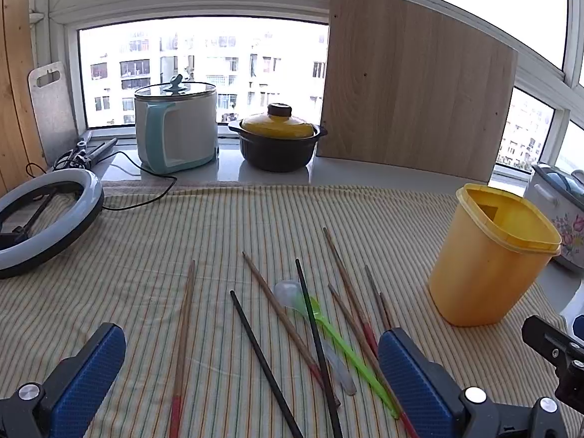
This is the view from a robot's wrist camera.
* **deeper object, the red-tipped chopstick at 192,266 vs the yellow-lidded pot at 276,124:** yellow-lidded pot
